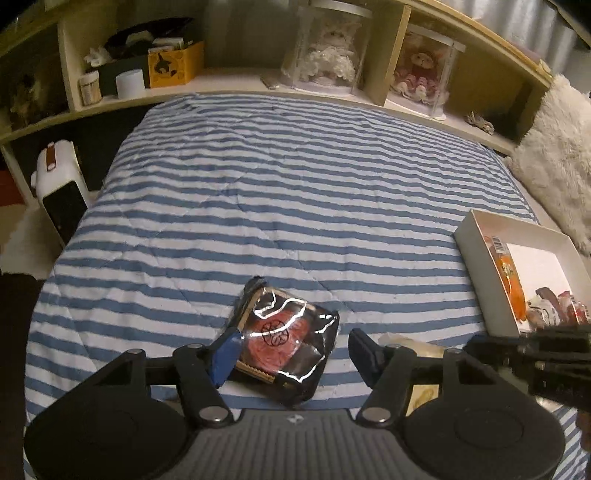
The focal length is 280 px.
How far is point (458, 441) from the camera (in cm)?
4.3
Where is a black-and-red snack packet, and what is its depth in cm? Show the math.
Pixel: (284, 340)
Opposite edges: (260, 380), (298, 297)
Size in pixels = sqrt((298 - 260)^2 + (380 - 297)^2) = 91 px
Real size: about 6.4 cm
Depth = focal length * real size / size in pixels = 280 * 6.4 / 91 = 19.7 cm
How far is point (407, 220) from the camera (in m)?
0.33
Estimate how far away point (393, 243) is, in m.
0.30
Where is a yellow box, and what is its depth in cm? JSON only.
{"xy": [174, 65], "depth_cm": 43.2}
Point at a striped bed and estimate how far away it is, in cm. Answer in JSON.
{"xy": [296, 207], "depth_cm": 29.4}
